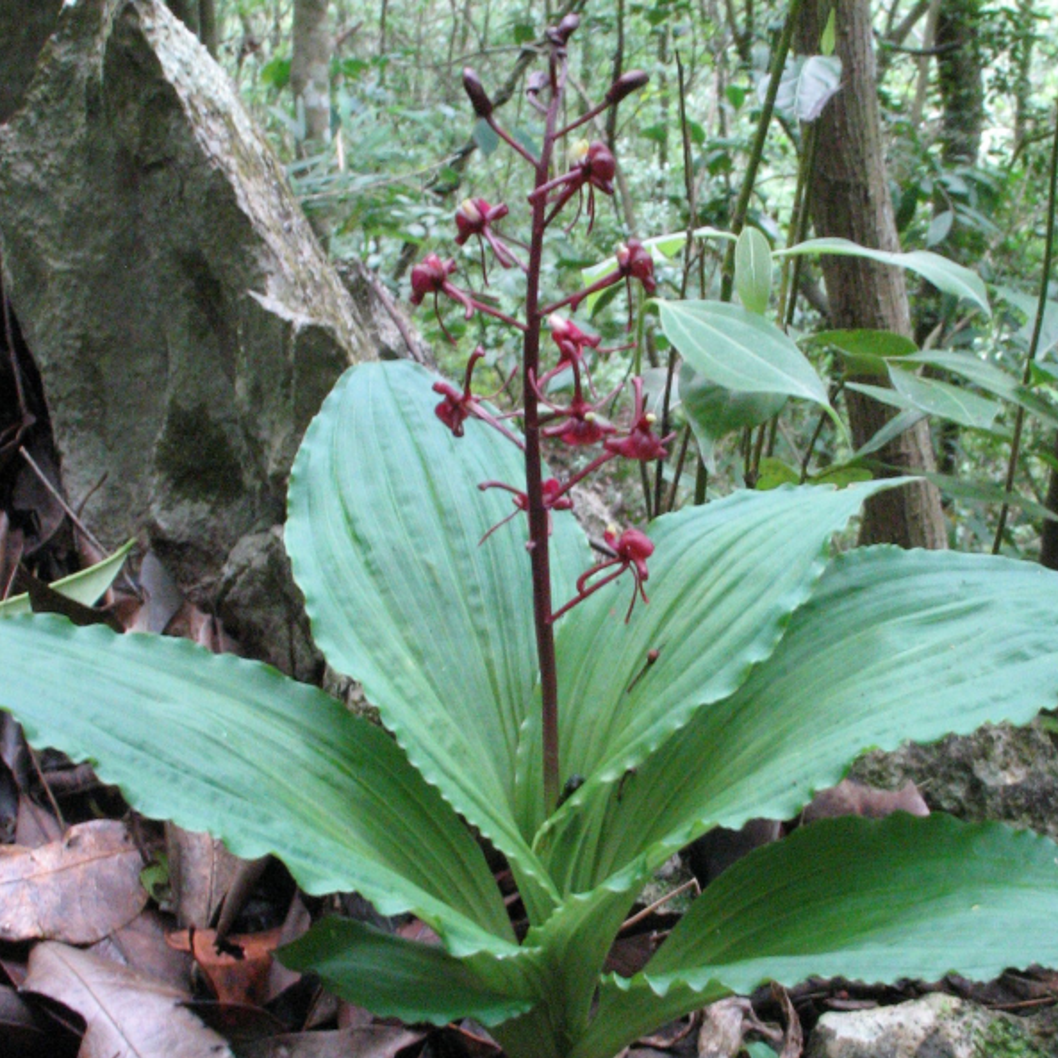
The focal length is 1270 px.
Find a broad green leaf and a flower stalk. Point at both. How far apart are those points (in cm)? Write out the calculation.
Broad green leaf: at (227, 759), depth ≈ 40.7 cm
Flower stalk: at (571, 357), depth ≈ 42.3 cm
Offset across the image ≈ 17.2 cm
Depth offset = 42.3 - 40.7 = 1.6 cm
Straight-line distance = sqrt(offset across the image^2 + depth offset^2) = sqrt(17.2^2 + 1.6^2) = 17.3 cm
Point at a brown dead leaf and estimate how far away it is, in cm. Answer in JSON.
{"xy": [41, 887], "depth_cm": 50.7}
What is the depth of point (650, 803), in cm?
46.8
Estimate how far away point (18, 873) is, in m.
0.509
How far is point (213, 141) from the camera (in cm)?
68.3
